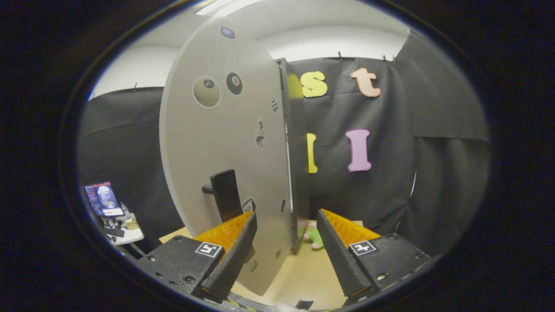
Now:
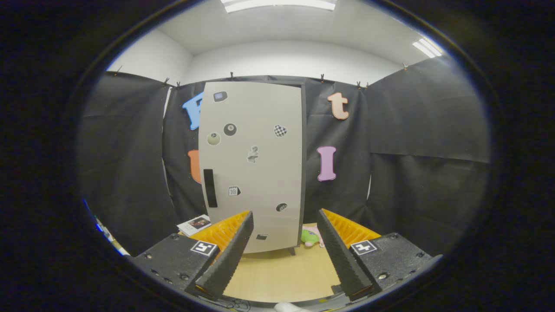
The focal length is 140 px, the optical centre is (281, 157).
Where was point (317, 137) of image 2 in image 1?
[346, 118]
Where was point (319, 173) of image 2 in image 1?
[349, 161]
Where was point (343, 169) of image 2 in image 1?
[381, 157]
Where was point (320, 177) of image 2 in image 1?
[350, 167]
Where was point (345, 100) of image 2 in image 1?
[372, 76]
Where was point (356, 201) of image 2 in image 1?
[397, 197]
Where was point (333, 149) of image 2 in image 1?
[365, 132]
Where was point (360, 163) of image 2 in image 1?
[402, 150]
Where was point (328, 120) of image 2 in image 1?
[356, 99]
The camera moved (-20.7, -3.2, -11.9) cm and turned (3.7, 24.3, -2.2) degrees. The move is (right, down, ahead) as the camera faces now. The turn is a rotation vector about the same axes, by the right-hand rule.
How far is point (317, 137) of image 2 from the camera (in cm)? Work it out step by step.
Same point in image 1: (346, 118)
Lens distortion: too large to triangulate
Depth ≈ 101.2 cm
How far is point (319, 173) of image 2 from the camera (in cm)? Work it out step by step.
Same point in image 1: (349, 161)
Lens distortion: too large to triangulate
Depth ≈ 103.1 cm
